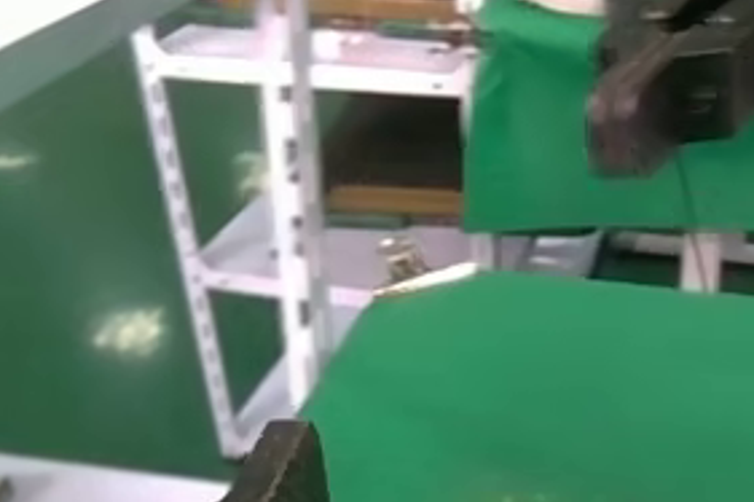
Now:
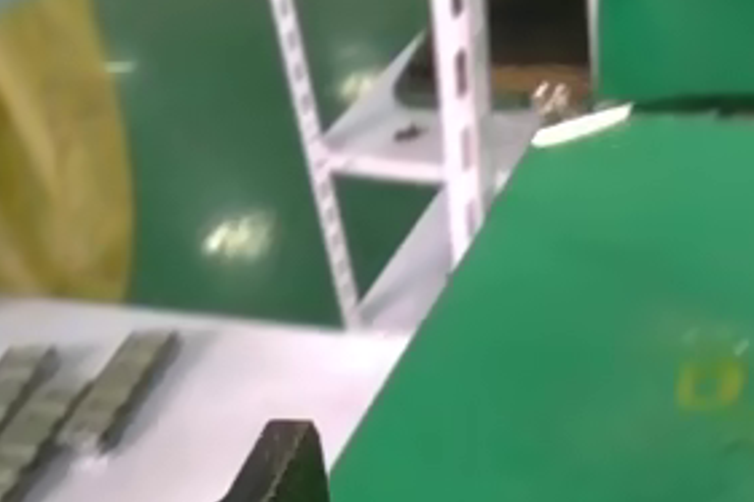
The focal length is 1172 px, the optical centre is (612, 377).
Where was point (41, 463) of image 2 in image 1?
out of view
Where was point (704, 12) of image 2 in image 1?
[572, 148]
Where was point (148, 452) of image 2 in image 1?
out of view
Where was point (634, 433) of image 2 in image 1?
out of view
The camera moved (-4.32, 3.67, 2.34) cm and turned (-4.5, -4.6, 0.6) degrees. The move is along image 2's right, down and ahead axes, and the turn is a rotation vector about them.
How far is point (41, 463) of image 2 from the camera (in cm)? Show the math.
Match in image 1: out of view, so can't triangulate
Estimated depth ≈ 64.5 cm
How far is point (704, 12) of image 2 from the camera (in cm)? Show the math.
Match in image 1: (572, 148)
Lens distortion: small
Corrected for the turn = (572, 148) rotated by (4.5, 4.6, -0.6) degrees = (663, 51)
Parallax in x = 663 − 704 = -41 px
Pixels from centre = 663 − 612 = 51 px
Depth = (focal length × move right − pixels from centre × move ahead) ÷ parallax = (1172 × (-4.32) − 51 × 2.34) ÷ (-41) = (-5063.04 − 119.34) ÷ (-41) = -5182.38 ÷ (-41) = 126.4 cm
